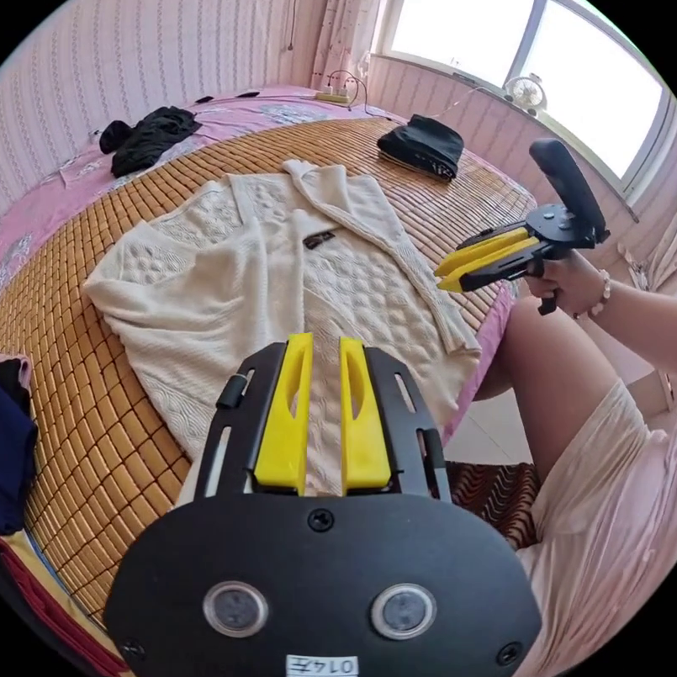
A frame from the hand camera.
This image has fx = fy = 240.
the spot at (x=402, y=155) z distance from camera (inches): 19.4
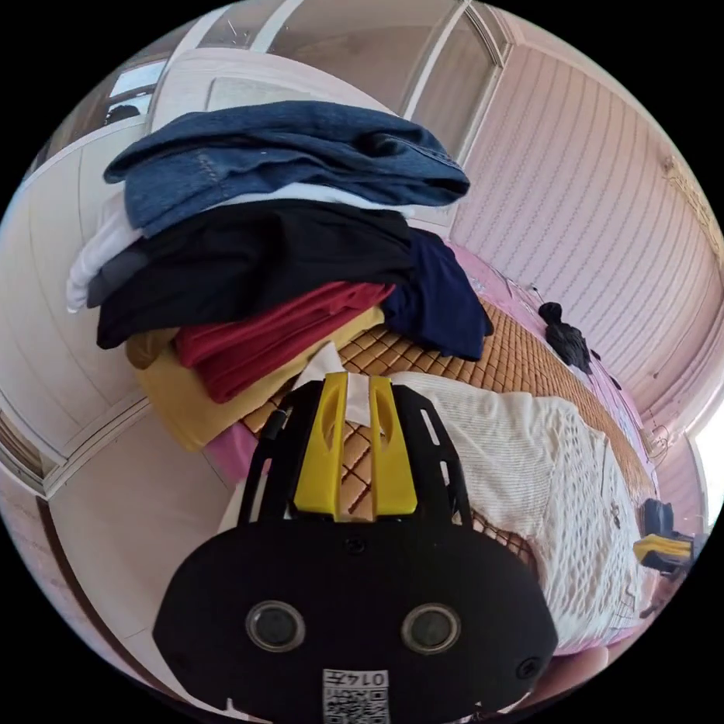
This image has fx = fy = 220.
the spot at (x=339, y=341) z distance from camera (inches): 11.1
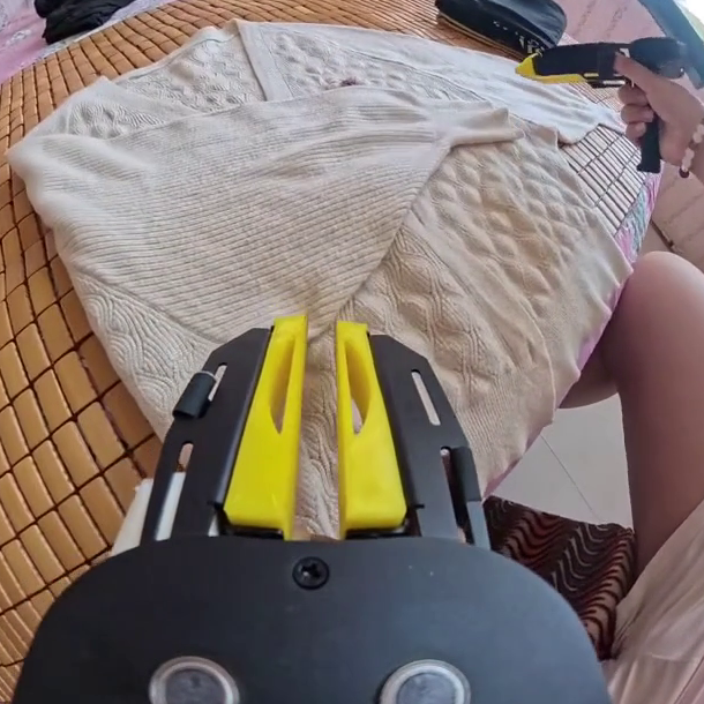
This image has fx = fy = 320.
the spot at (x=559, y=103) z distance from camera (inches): 13.2
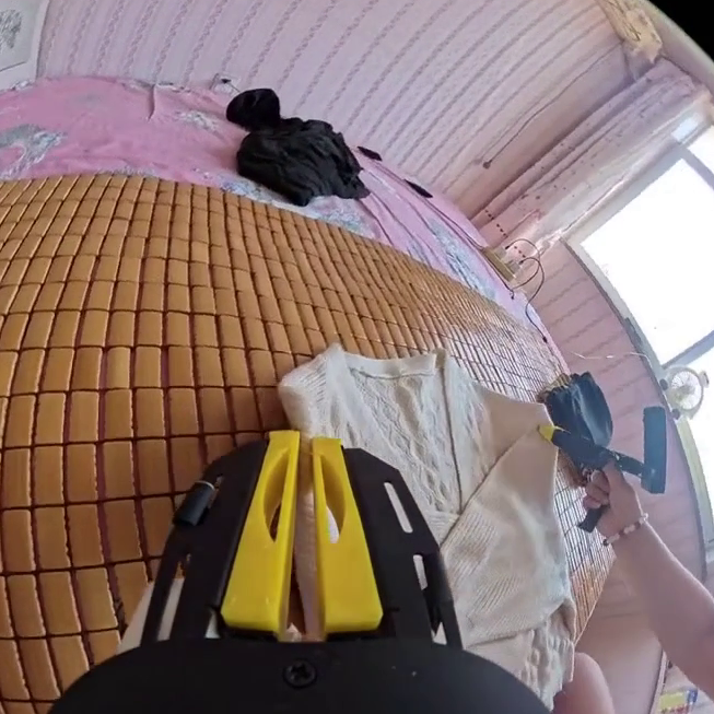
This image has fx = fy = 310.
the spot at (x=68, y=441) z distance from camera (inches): 5.0
